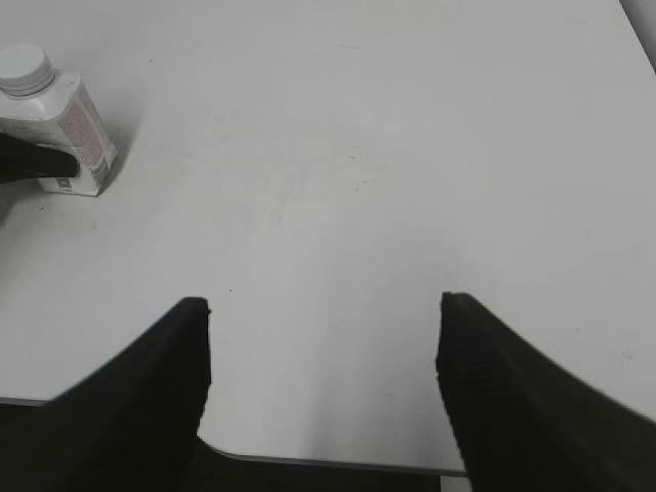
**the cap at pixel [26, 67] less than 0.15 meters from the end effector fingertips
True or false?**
false

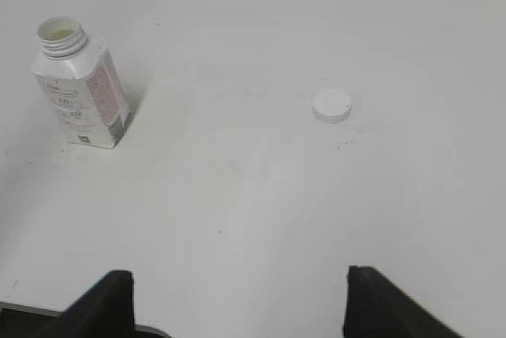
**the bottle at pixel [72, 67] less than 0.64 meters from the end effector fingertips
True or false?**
true

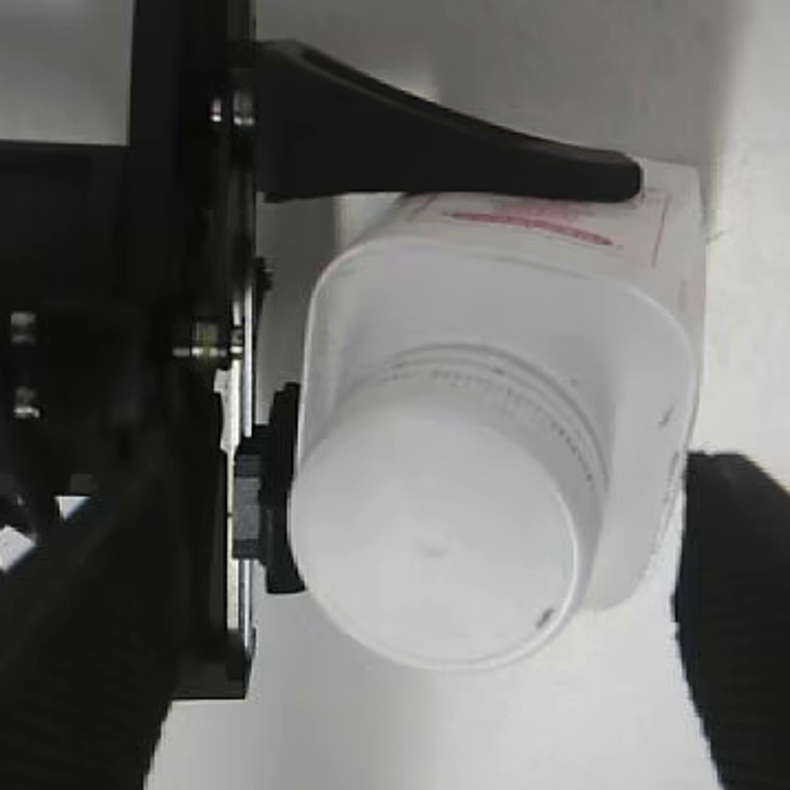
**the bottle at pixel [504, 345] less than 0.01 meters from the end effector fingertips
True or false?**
false

